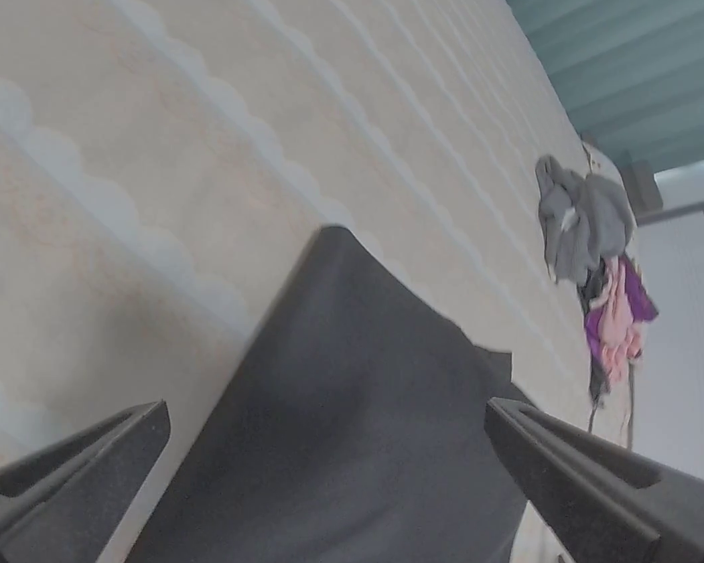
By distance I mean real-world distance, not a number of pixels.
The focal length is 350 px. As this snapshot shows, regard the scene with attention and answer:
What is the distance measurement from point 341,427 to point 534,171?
1.690 ft

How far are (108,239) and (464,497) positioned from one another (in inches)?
10.05

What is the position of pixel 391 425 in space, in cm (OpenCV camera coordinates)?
(2.1, 7.6, 17.9)

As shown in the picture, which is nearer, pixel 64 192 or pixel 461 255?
pixel 64 192

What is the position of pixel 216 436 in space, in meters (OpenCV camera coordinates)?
(-0.049, 0.058, 0.119)

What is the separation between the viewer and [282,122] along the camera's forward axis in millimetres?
171

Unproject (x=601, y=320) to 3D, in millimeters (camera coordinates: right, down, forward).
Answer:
(478, 84, 593)

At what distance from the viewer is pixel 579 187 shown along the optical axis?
499mm

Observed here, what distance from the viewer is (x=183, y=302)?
127 millimetres

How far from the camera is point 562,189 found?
20.01 inches

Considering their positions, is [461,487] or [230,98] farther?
[461,487]

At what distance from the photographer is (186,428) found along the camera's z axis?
12.1cm

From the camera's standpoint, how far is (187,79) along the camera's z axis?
0.14 meters

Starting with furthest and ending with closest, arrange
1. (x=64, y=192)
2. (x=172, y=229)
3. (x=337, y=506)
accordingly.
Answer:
1. (x=337, y=506)
2. (x=172, y=229)
3. (x=64, y=192)

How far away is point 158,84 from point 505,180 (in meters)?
0.38

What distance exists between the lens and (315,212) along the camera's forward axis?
17.9 centimetres

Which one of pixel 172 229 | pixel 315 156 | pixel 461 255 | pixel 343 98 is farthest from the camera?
pixel 461 255

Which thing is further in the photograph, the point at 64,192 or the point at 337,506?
the point at 337,506

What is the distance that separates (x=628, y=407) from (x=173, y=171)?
129.8 cm

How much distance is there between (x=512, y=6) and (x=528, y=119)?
102.4cm

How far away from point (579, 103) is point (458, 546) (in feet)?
5.84

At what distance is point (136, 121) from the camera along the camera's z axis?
4.62 inches

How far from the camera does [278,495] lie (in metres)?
0.13
